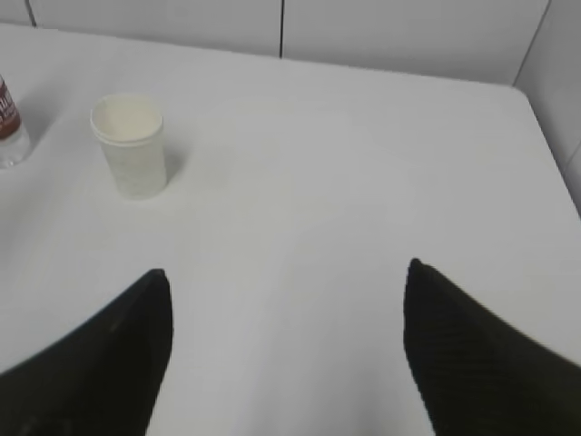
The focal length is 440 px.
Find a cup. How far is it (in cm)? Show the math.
Position in the image: (125, 120)
Edges: (125, 93), (132, 198)
Size in pixels = sqrt((132 - 125)^2 + (198 - 93)^2) = 105 px
Real size ≈ 10.8 cm
Depth = focal length * real size / size in pixels = 440 * 10.8 / 105 = 45.3 cm
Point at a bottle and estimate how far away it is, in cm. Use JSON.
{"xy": [14, 140], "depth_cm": 49.0}
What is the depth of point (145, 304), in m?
0.098
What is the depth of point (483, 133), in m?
0.606
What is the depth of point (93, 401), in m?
0.074
